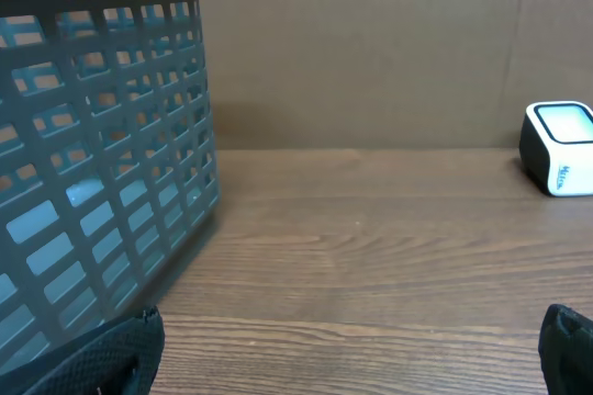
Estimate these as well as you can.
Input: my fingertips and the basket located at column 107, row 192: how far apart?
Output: about 223mm
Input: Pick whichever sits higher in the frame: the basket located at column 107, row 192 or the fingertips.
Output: the basket located at column 107, row 192
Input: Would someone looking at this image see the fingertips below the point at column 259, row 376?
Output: no
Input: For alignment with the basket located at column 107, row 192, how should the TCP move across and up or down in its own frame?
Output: 163mm to the left / 30mm down
